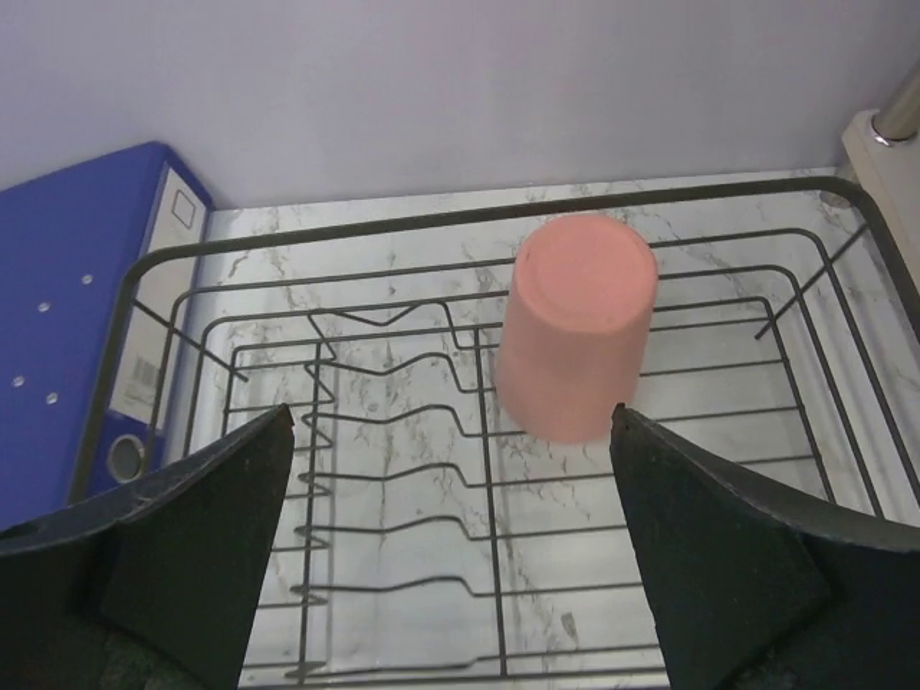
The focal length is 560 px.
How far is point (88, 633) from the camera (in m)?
0.068
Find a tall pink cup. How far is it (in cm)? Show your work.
Location: (585, 272)
Opposite edges: (506, 315), (646, 341)
Size in pixels = √((646 - 506)² + (341 - 315)²) = 142 px
Physical size ≈ 6.3 cm
Distance from the camera = focal length · physical size / size in pixels = 560 · 6.3 / 142 = 24.8 cm
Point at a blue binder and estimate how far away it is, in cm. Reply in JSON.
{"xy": [78, 223], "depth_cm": 39.5}
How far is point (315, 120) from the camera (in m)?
0.397
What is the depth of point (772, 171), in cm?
44.0
